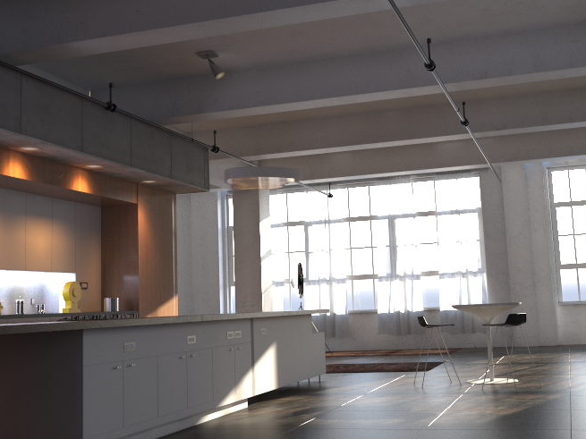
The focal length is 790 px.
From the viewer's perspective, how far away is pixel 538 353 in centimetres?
1419

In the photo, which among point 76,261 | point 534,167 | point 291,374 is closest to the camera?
point 291,374

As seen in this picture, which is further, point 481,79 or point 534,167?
point 534,167

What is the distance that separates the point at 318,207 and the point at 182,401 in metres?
11.7

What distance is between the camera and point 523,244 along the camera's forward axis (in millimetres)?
16604

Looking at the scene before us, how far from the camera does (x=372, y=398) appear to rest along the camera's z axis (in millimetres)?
8535

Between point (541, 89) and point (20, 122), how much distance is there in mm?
7292

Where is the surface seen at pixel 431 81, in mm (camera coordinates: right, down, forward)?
(1603, -1594, 9066)

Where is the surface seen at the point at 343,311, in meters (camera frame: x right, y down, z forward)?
(1.12, 2.05, 17.71)

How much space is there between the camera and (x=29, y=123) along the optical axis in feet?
25.2

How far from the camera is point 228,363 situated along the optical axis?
775 cm

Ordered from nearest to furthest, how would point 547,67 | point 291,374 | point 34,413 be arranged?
point 34,413 < point 547,67 < point 291,374

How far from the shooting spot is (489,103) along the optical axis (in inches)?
460

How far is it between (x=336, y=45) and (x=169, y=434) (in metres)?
4.74

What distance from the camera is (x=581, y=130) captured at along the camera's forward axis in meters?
13.9

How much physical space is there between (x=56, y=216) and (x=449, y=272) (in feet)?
32.0

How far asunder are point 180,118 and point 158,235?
1738 millimetres

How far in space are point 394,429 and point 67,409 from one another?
2524mm

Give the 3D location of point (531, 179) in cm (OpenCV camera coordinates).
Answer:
(512, -86, 1679)

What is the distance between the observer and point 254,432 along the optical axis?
656 centimetres

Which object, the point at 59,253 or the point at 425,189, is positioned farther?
the point at 425,189

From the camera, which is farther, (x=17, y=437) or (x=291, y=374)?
(x=291, y=374)

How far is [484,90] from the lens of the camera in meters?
11.2
